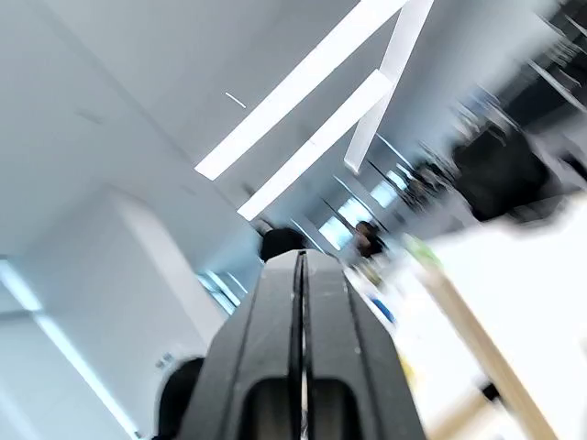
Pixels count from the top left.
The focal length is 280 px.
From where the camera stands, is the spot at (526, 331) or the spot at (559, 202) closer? The spot at (526, 331).
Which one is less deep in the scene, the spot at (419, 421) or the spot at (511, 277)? The spot at (419, 421).
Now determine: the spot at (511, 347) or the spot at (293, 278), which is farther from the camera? The spot at (511, 347).
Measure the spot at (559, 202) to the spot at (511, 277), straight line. 23.1 centimetres.
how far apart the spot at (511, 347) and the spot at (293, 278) 49.7 centimetres.
